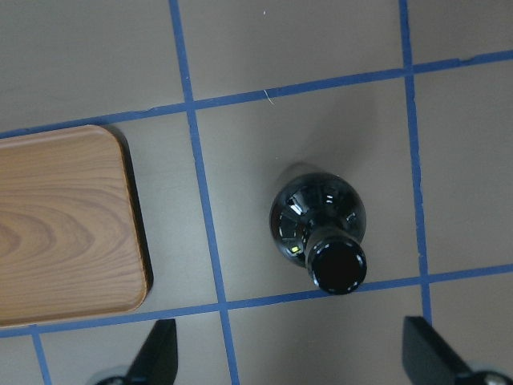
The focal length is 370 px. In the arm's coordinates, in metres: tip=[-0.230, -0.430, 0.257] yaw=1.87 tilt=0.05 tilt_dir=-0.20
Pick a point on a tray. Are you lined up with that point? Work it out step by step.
Tray: pixel (56, 224)
Going straight down, the gripper lands at: (277, 226)
Error right in the picture ~ -0.251 m
Error up in the picture ~ -0.016 m
Picture right, in the arm's axes = (cos(yaw), sin(yaw)) = (cos(1.87), sin(1.87)) = (-0.295, 0.956)
Picture up, in the arm's axes = (-sin(yaw), cos(yaw)) = (-0.956, -0.295)
Move = error right * picture right + error up * picture up = -0.251 * (-0.295, 0.956) + (-0.016) * (-0.956, -0.295) = (0.089, -0.235) m
New position = tip + move = (-0.230, -0.430) + (0.089, -0.235) = (-0.141, -0.665) m
Length of the move = sqrt(0.089**2 + (-0.235)**2) = 0.251 m
Lined up (within 0.02 m)? 0.251 >= 0.02, so no
